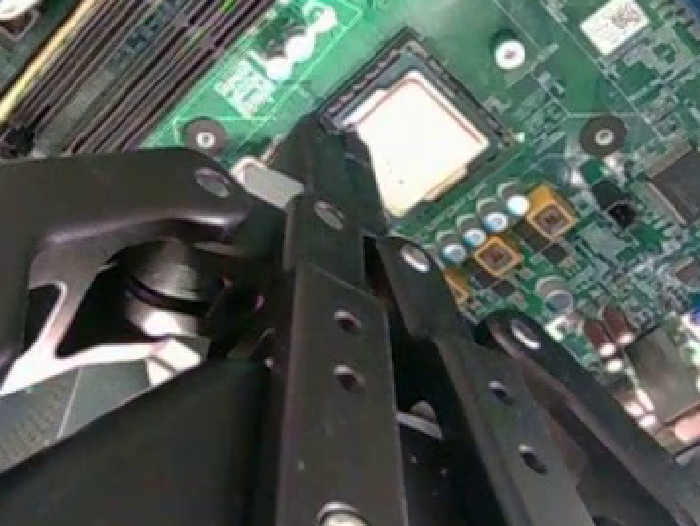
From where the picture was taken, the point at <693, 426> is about 9 inches away.
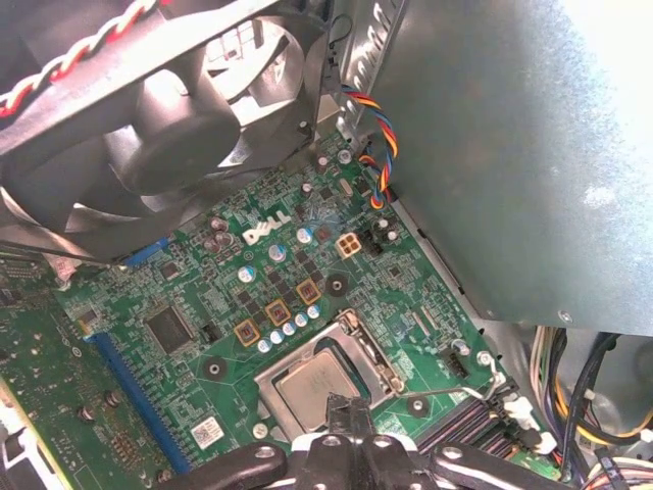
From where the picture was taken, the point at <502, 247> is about 7 inches away.
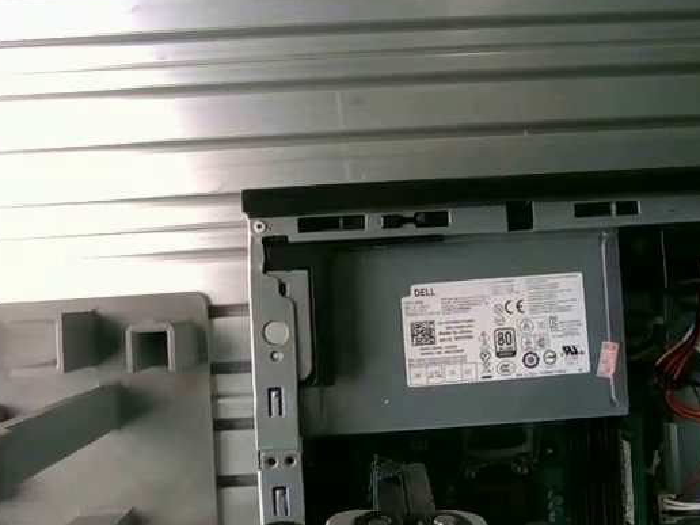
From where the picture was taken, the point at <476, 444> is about 14 inches away.
